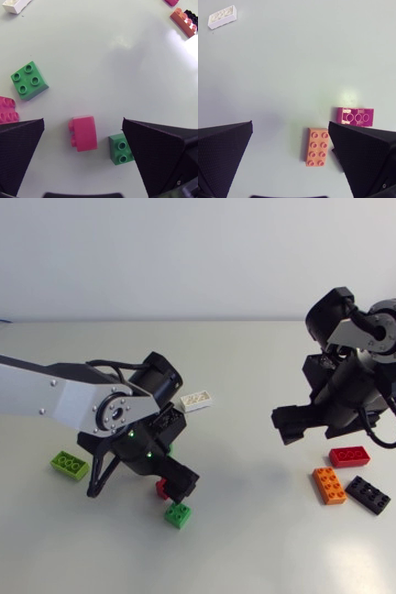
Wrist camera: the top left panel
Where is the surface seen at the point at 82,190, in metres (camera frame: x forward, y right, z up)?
(0.132, -0.017, -0.121)

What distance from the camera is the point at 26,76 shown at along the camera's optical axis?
0.369ft

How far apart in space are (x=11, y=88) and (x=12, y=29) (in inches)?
3.56

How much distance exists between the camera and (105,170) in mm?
139

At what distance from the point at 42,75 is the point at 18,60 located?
4.6 centimetres

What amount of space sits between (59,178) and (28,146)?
8.3cm

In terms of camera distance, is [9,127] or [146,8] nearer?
[9,127]

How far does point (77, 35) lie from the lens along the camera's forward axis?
0.478ft

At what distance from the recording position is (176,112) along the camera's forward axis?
164 millimetres

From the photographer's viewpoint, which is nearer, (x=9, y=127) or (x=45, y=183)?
(x=9, y=127)

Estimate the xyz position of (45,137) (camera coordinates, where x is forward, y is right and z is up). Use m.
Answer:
(0.130, -0.059, -0.046)

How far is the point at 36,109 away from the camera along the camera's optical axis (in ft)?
0.43

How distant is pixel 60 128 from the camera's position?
134mm

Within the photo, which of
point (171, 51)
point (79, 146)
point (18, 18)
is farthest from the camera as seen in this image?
point (171, 51)

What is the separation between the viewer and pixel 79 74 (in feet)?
0.47

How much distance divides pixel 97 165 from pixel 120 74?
115 millimetres

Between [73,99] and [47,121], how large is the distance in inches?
1.56

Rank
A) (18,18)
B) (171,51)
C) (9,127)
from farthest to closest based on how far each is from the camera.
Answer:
1. (171,51)
2. (18,18)
3. (9,127)

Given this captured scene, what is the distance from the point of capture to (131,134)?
99 millimetres

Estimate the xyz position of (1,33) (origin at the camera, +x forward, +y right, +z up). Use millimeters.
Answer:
(125, -143, 96)

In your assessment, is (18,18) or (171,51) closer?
(18,18)

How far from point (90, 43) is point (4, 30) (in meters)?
0.14

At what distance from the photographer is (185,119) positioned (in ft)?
0.55
